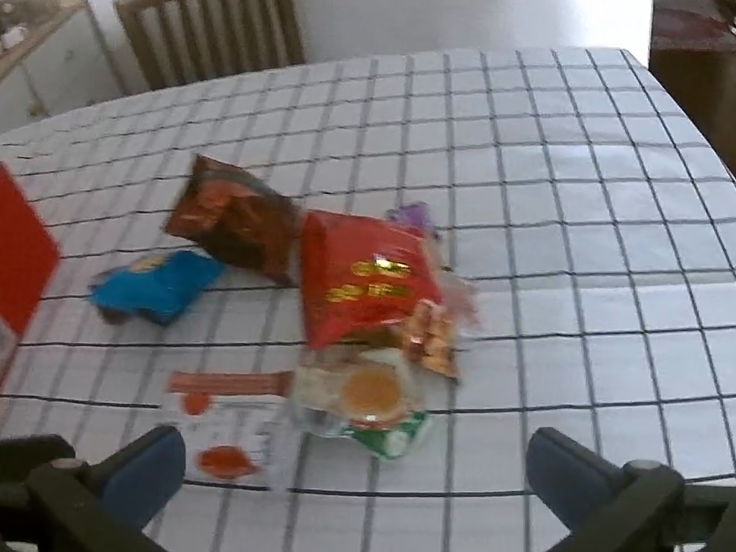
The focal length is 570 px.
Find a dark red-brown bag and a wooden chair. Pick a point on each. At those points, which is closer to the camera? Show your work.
Dark red-brown bag: at (235, 216), depth: about 33.7 cm
Wooden chair: at (212, 10), depth: about 106.9 cm
Comparison: 33.7 < 106.9
Answer: dark red-brown bag
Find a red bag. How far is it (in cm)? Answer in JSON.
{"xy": [362, 281], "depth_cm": 27.3}
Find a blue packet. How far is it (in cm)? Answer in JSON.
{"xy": [159, 287], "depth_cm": 32.3}
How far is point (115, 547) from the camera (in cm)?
6.3
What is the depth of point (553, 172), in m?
0.39
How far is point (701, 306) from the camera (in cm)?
29.2
